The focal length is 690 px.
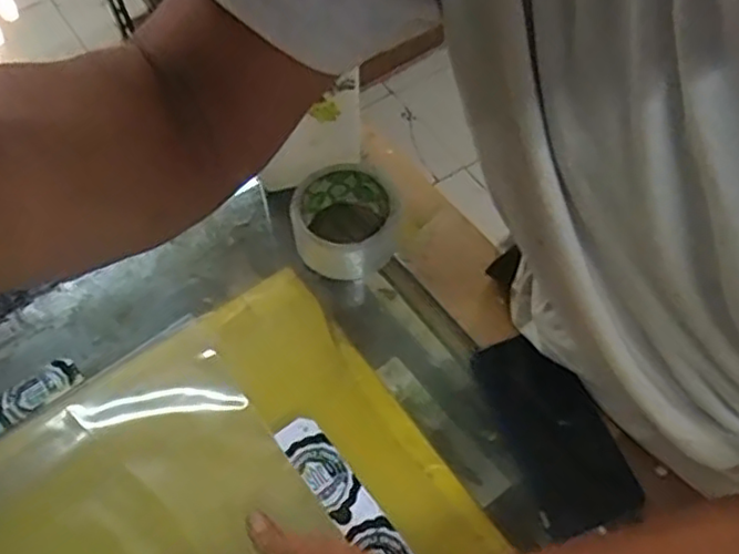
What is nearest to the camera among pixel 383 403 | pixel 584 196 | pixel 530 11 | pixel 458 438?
pixel 530 11

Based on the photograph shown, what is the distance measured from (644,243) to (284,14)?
173 millimetres

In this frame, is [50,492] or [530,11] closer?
[530,11]

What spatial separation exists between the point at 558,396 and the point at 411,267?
16.2 cm

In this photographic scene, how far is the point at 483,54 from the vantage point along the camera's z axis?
0.972 ft

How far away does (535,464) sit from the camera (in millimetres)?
521

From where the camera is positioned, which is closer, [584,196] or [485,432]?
[584,196]

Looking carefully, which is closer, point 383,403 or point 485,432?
point 485,432

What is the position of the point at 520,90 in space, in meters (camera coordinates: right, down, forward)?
(0.063, -0.078, 0.292)

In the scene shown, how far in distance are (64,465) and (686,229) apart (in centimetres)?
47.1

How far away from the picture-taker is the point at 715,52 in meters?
0.21

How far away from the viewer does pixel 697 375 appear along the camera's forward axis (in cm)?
35.8

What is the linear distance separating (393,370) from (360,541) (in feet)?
1.34

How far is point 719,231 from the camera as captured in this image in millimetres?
251

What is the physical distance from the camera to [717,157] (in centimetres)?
23.3

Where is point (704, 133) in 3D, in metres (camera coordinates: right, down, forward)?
(0.111, -0.048, 0.232)

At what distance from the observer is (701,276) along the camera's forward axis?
0.28 meters

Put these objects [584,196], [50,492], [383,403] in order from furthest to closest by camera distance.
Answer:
[383,403]
[50,492]
[584,196]

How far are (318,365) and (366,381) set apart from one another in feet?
0.15

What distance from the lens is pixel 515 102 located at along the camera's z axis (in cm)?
30.0

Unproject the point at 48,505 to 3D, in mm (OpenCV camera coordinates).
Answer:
(-242, 172, 516)

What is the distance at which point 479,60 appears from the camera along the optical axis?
301 mm

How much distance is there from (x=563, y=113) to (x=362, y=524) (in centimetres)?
33.9
